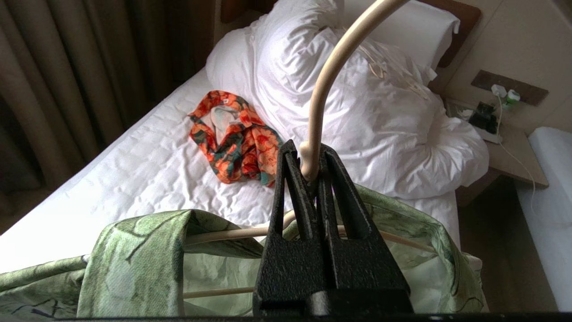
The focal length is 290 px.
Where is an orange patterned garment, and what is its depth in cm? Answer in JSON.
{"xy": [239, 143], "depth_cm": 89.3}
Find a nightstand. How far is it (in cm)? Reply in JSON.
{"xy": [503, 164], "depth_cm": 133.9}
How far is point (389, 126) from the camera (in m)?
0.882
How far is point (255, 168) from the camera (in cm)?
89.1
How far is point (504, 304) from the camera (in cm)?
141.2
